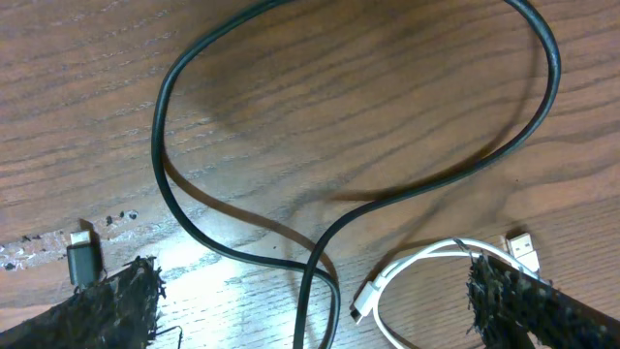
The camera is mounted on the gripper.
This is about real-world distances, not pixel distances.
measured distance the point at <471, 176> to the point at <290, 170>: 0.100 m
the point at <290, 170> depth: 0.162 m
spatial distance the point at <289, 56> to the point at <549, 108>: 0.139 m
